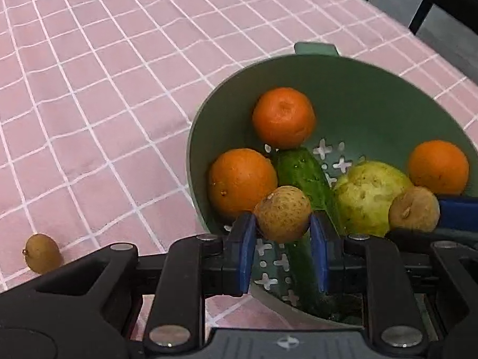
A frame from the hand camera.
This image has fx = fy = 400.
Q1. To fix the centring error on the pink cloth near column 46, row 69, should the camera be rotated right or left?
A) right
B) left
A1. B)

Q2. If this photo were mirrored left to right, would the part of the green bowl near column 370, row 90 end up on the left half?
A) yes
B) no
A2. A)

